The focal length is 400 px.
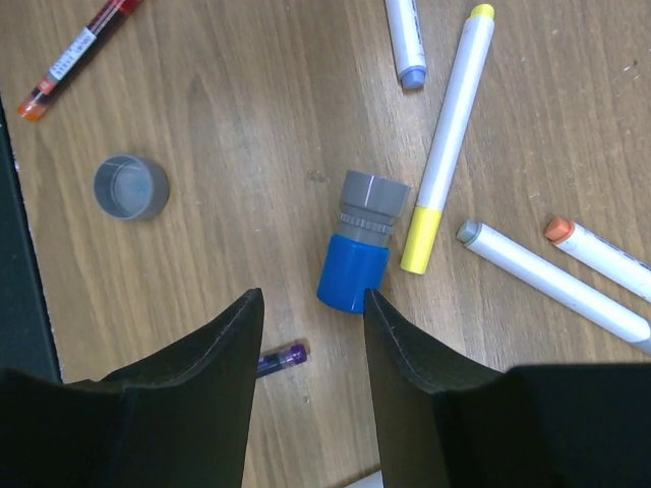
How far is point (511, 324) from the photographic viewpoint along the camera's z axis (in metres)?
0.192

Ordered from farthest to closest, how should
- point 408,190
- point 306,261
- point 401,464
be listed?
point 306,261, point 408,190, point 401,464

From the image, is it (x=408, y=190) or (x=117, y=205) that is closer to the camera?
(x=408, y=190)

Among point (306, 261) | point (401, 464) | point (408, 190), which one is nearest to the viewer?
point (401, 464)

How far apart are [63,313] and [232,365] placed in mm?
172

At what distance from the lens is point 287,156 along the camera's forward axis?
0.199 metres

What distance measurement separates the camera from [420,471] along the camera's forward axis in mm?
66

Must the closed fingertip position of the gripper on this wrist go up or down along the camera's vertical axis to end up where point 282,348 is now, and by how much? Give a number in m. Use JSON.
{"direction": "down", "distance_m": 0.033}

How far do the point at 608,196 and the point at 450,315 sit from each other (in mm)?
91

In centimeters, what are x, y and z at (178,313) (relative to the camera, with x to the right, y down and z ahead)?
(-8.0, 3.6, 21.3)

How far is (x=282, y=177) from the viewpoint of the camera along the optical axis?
0.200 meters

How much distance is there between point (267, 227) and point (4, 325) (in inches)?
6.53

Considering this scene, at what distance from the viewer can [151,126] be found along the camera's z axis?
20.6 centimetres

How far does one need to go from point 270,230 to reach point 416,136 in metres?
0.085

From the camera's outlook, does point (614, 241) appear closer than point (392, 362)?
No

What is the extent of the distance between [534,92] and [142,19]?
19.7cm

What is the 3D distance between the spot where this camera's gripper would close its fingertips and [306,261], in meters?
0.054

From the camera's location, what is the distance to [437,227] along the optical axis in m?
0.187

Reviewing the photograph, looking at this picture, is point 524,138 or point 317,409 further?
point 317,409

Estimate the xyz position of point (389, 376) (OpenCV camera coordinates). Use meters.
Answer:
(0.013, 0.028, 0.086)

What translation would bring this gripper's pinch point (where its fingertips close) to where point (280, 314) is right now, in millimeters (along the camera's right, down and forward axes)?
(-19, 16, 57)

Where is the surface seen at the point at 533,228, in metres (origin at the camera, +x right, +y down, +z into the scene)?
(0.097, -0.008, 0.187)

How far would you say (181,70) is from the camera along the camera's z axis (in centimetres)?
20.2

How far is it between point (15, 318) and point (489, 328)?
0.849 feet

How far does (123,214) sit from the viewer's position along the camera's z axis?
20.5cm

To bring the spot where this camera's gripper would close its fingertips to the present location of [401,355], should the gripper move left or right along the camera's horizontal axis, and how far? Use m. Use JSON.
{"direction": "right", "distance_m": 0.022}

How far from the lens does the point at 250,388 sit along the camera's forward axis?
0.407ft
